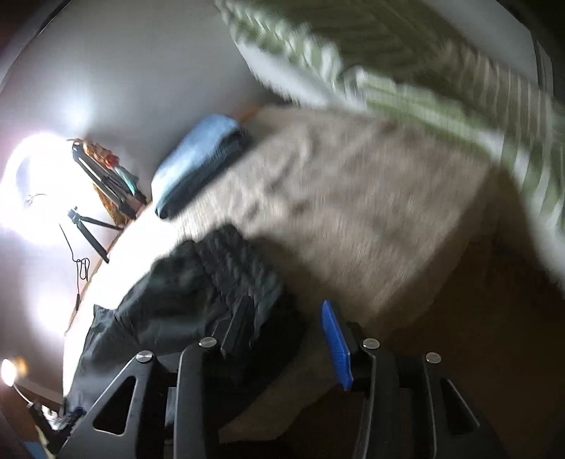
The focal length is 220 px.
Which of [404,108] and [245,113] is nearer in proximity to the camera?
[404,108]

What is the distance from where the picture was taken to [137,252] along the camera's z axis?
0.376 meters

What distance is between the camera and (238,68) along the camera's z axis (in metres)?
0.488

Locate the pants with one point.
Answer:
[211,279]

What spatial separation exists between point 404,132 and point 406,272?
214 millimetres

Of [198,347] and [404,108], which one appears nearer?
[198,347]

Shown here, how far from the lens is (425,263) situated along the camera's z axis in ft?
0.482

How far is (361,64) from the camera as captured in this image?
0.264 metres

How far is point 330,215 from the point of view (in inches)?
8.15

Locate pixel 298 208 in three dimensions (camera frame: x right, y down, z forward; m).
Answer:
(0.016, -0.038, 0.226)

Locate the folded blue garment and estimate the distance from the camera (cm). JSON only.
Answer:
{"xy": [198, 166], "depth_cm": 36.4}

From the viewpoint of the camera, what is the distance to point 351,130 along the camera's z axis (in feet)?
0.914

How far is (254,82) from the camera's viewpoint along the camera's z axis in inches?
21.32

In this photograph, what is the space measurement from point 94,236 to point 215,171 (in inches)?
20.03

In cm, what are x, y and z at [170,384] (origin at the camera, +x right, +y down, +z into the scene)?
(-4.2, 5.2, 6.2)

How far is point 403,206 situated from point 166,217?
1.270ft

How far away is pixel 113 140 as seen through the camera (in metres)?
0.428

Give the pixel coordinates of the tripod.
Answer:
(91, 240)

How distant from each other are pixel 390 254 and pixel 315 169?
0.140m

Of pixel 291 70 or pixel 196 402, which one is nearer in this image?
pixel 196 402
